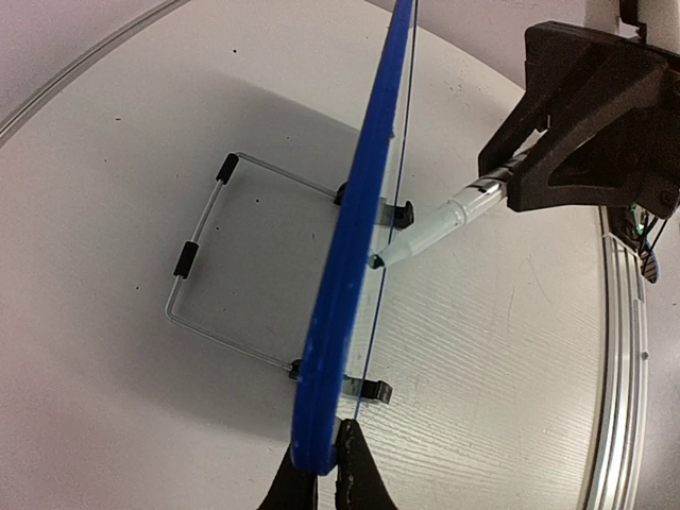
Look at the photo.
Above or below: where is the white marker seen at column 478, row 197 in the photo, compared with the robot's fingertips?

Above

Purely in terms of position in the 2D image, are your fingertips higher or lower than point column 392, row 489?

Higher

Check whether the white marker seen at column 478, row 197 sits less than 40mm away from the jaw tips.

No

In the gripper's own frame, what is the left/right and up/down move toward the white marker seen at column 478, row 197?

Right by 45mm, then up by 56mm

